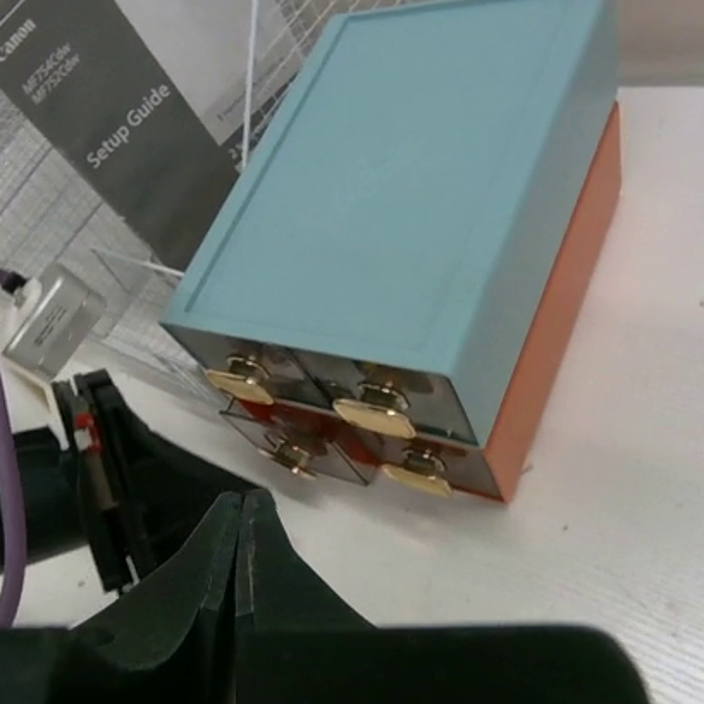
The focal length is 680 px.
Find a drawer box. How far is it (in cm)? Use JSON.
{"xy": [405, 191], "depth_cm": 32.2}
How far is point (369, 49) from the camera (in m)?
0.386
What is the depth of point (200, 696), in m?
0.045
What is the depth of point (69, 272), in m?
0.283
